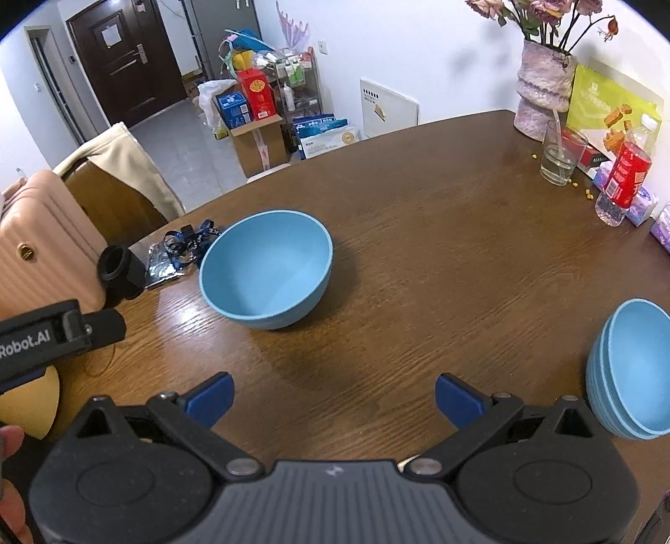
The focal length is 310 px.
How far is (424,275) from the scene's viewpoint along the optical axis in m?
0.383

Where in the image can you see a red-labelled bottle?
[623, 180]

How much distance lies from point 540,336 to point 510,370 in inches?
2.56

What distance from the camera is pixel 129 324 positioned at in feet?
1.295

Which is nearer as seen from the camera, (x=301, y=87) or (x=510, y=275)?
(x=510, y=275)

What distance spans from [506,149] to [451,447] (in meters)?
0.679

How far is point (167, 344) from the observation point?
0.370 meters

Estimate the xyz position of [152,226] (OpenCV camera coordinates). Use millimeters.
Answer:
(-420, -173, 606)

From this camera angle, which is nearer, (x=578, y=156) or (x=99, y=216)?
(x=578, y=156)

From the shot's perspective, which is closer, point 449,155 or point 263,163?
point 449,155

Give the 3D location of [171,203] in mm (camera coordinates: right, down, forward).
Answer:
(-377, -226, 616)

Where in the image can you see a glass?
(561,155)

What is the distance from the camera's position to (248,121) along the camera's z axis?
157.0cm

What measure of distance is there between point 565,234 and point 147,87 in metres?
4.816

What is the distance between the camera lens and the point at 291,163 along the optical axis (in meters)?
1.889

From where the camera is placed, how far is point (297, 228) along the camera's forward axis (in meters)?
0.371

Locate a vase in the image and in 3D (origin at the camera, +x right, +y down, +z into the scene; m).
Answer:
(542,96), at (0.445, -0.447, 0.451)

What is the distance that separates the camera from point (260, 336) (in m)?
0.362

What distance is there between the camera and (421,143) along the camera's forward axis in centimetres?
55.7

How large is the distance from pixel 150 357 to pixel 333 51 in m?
1.716
